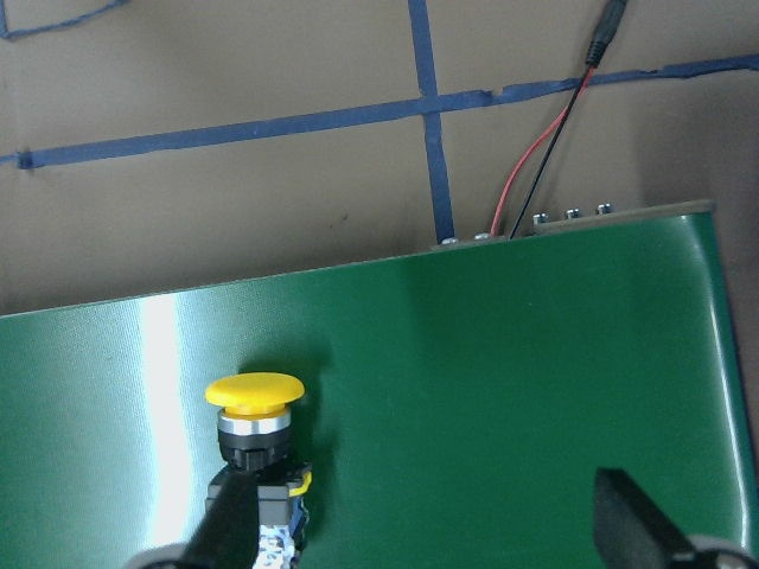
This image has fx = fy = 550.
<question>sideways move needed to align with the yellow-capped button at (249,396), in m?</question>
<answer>0.068 m left</answer>
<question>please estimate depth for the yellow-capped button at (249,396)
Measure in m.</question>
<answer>0.229 m</answer>
